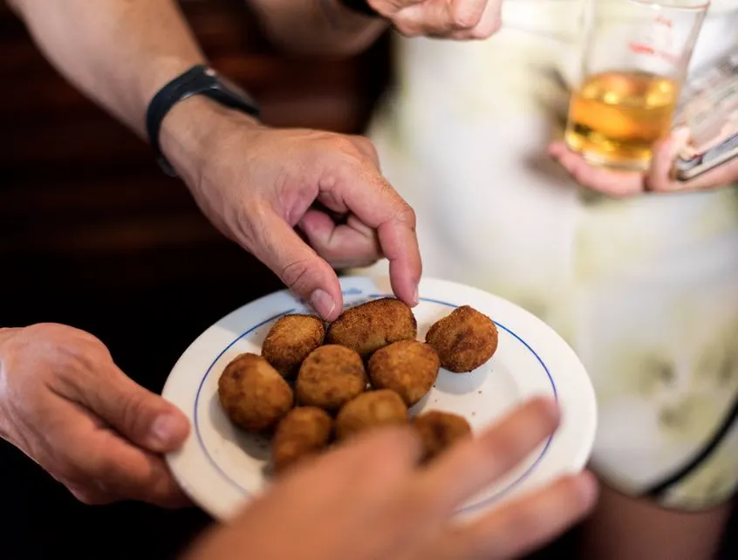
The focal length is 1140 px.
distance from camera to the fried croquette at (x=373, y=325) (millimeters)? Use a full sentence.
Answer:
In camera coordinates, the fried croquette at (x=373, y=325) has a depth of 572 millimeters.
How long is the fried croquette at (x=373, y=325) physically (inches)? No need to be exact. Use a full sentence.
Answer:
The actual length of the fried croquette at (x=373, y=325) is close to 2 inches.
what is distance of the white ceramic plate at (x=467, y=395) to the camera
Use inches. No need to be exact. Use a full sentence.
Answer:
The white ceramic plate at (x=467, y=395) sits 22 inches from the camera.
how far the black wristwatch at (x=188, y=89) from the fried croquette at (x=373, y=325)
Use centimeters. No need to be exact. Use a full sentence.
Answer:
Between the black wristwatch at (x=188, y=89) and the fried croquette at (x=373, y=325), the distance is 19 centimeters.
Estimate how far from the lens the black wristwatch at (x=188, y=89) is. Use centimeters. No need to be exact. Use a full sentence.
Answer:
The black wristwatch at (x=188, y=89) sits 66 centimeters from the camera.
